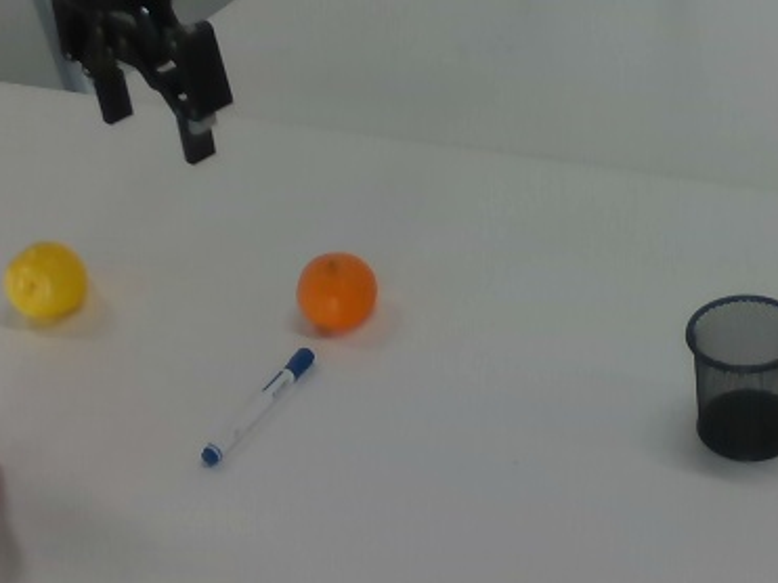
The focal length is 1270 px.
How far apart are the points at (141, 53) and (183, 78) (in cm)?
3.9
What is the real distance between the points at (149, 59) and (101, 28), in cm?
4.0
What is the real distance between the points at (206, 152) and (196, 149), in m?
0.007
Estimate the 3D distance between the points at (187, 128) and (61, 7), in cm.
12.6
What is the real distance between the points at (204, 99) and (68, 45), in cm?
13.6
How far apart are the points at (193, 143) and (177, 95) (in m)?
0.039
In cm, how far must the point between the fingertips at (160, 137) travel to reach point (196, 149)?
5.3
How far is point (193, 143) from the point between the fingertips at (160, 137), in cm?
5.3
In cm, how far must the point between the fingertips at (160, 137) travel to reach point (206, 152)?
5.6
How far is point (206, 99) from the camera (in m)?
0.825
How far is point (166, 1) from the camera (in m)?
0.815
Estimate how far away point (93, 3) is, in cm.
79.7
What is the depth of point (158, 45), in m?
0.819
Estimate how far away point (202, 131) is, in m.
0.850
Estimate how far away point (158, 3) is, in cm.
81.0
